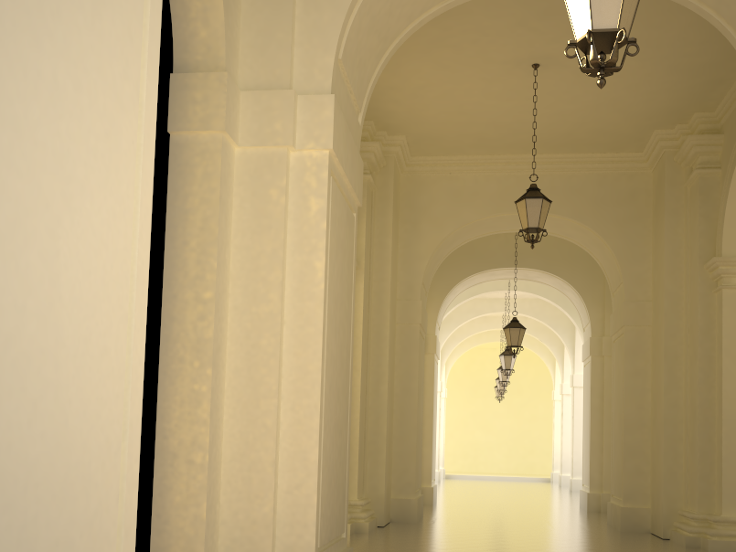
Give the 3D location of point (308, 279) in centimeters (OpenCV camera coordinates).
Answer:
(-45, 3, 609)

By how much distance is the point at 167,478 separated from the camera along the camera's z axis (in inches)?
217

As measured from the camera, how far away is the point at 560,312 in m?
27.6

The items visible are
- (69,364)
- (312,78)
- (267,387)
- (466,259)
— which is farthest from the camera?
(466,259)

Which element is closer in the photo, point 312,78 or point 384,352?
point 312,78

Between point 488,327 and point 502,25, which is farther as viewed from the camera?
point 488,327

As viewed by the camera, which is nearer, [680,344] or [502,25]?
[502,25]

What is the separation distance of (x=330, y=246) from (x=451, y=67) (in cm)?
606

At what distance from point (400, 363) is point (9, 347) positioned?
41.0 ft

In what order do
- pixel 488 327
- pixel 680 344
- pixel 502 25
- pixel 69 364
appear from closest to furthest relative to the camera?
pixel 69 364, pixel 502 25, pixel 680 344, pixel 488 327

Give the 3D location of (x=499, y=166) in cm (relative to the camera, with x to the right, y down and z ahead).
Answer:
(237, -193, 1477)

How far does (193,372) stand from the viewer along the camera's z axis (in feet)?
18.5

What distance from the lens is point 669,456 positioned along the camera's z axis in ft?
40.8

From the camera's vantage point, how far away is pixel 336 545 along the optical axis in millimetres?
6454

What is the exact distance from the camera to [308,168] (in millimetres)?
6273

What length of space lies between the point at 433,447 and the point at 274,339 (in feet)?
44.7

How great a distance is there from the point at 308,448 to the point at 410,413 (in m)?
8.52

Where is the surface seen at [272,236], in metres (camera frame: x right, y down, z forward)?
(-0.72, -0.29, 6.10)

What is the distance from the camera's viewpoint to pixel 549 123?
525 inches

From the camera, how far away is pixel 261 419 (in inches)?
229

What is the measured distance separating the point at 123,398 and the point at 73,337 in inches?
15.2

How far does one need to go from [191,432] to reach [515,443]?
117ft

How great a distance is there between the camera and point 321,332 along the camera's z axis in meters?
5.99
